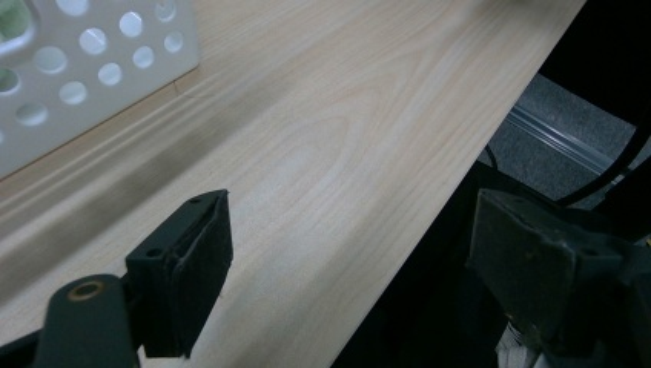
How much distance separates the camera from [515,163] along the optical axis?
1.01 metres

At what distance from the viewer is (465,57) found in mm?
205

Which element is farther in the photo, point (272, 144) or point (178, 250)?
point (272, 144)

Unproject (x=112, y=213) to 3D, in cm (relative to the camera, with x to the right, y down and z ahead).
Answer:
(-8.0, 1.1, 12.5)

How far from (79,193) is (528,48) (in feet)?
0.87

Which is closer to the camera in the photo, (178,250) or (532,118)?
(178,250)

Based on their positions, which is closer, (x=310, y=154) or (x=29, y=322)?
(x=29, y=322)

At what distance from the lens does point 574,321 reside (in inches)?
2.43

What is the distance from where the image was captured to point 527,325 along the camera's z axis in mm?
71

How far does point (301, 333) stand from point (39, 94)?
12.2cm

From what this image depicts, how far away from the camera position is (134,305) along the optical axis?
0.06 meters

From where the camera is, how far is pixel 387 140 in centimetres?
16.3

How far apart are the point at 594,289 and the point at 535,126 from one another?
4.096 feet

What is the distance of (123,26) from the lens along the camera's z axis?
4.77 inches

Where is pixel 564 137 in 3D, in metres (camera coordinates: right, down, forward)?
(0.791, -0.156, 1.096)

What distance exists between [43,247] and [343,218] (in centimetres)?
10.8

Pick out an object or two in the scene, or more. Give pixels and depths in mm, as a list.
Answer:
- basket wall (76, 69): 118 mm

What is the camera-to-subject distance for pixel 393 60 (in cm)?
19.4
